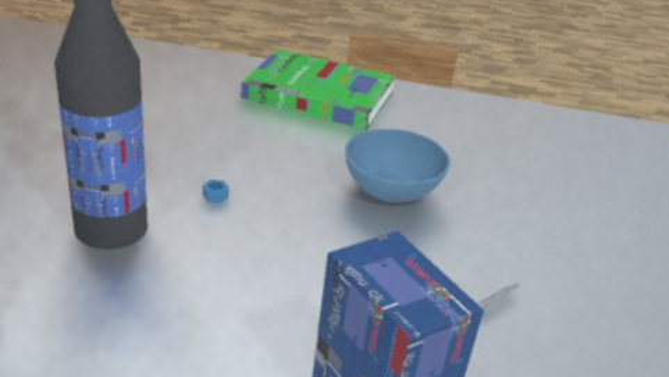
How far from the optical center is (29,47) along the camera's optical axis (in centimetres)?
113.6

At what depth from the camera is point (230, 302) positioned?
28.69 inches

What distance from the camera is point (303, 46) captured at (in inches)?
106.80

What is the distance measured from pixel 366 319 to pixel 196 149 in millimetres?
470

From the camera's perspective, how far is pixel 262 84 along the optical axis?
1057 millimetres

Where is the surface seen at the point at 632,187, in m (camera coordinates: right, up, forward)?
(0.352, 0.001, 0.974)

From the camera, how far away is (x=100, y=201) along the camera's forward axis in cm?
74.0

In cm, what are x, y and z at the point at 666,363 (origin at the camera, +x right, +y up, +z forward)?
(29.5, -15.7, 72.6)

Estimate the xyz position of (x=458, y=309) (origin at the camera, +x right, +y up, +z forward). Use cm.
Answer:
(8.1, -8.0, 52.8)

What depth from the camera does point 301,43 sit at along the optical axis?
8.956 ft

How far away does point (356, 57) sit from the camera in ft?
7.28

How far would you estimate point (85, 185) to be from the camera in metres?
0.73

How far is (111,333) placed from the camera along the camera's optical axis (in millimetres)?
679
